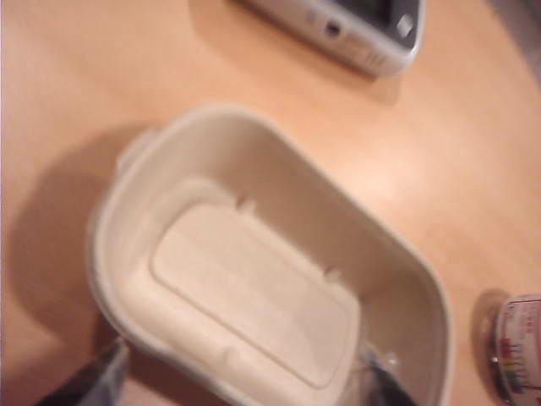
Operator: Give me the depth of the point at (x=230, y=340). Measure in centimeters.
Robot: 19.5 cm
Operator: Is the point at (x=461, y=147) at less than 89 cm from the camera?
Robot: yes
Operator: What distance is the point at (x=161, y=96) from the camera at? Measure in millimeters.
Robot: 217 mm
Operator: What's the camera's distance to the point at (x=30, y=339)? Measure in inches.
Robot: 5.9 in
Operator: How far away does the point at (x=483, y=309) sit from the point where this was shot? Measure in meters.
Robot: 0.322 m
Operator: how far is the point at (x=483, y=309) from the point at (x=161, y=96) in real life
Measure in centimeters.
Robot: 29.9 cm
